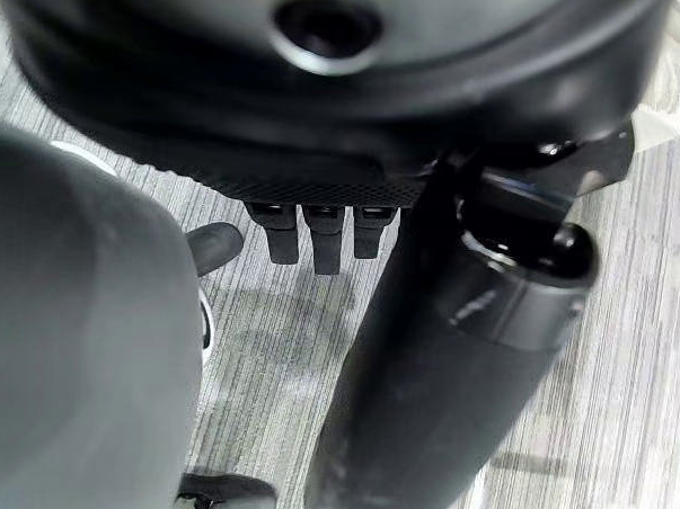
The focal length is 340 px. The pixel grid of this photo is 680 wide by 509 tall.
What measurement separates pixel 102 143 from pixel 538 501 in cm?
85.1

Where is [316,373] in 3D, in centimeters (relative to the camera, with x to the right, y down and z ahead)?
(-4.1, 20.4, 58.3)

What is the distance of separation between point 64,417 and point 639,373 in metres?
0.95

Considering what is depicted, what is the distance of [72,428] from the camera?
12.9cm

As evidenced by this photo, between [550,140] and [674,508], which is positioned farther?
[674,508]

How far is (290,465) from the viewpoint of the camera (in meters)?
0.56

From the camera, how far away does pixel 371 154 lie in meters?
0.06

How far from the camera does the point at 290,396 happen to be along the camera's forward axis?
0.57m

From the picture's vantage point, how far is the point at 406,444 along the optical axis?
2.44 inches

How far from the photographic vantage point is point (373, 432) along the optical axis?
0.223ft

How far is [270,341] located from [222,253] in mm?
167

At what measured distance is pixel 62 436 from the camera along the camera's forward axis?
0.12 metres

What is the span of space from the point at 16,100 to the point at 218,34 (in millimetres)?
713

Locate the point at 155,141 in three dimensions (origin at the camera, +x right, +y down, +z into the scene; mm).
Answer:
(-32, -20, 63)

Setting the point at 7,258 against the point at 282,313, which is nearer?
the point at 7,258

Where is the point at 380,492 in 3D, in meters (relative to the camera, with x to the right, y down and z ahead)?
(0.009, 0.050, 0.070)

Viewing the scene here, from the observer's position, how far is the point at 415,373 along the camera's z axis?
5.8 centimetres

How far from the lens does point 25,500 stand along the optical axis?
11.2 cm

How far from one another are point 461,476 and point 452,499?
0.01m

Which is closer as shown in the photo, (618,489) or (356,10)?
(356,10)

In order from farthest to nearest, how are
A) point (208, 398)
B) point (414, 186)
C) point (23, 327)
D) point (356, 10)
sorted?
point (208, 398), point (23, 327), point (414, 186), point (356, 10)

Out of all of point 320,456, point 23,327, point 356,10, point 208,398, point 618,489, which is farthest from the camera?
point 618,489

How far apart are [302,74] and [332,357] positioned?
0.57 m
